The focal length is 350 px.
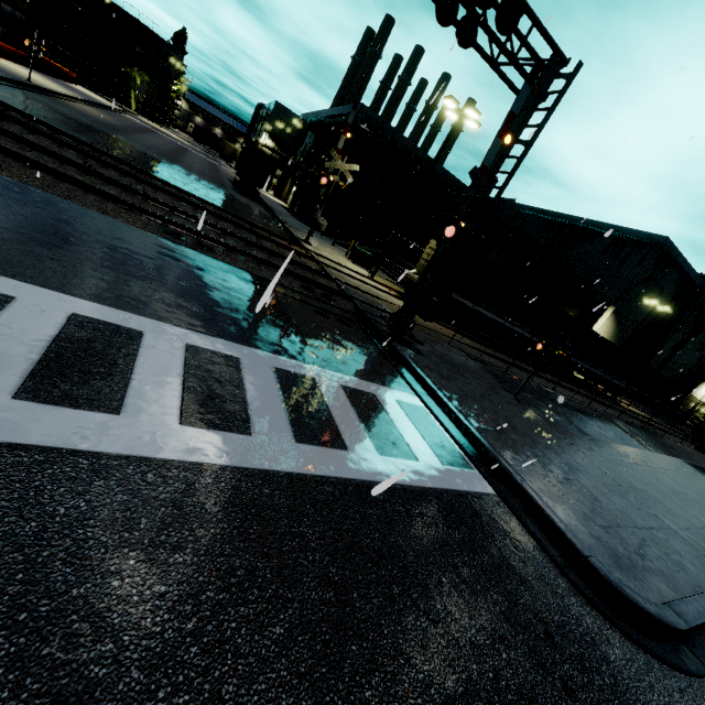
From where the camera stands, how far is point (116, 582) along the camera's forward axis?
2350 millimetres

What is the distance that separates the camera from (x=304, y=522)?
11.6ft

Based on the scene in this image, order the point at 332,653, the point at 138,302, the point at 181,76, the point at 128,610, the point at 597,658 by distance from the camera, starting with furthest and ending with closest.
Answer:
the point at 181,76, the point at 138,302, the point at 597,658, the point at 332,653, the point at 128,610

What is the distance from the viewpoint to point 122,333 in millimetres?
4762

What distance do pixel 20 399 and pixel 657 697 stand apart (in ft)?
23.5

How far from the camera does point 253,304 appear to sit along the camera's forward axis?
823 centimetres

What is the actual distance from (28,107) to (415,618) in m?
23.8

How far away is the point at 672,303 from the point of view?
41.6 m

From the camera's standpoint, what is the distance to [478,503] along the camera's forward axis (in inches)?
217

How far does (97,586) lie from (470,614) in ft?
10.9

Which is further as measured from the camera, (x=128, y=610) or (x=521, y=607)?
(x=521, y=607)

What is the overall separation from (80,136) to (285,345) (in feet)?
56.7

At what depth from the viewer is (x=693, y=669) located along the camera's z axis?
4469 mm

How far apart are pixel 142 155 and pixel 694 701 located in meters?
27.7

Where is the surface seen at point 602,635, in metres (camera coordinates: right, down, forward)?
(3.03, 3.43, 4.28)

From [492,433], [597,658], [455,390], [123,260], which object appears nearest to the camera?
[597,658]

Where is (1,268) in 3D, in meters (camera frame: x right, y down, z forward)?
(-4.66, -1.12, 4.68)

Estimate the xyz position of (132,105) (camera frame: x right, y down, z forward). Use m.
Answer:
(-36.04, -40.56, 57.81)

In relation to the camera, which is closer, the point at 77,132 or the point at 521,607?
the point at 521,607

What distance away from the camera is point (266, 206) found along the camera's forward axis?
99.5ft

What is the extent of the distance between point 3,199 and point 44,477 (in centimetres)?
670

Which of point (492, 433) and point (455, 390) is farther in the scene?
point (455, 390)

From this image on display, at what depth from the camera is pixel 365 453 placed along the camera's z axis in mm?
5152
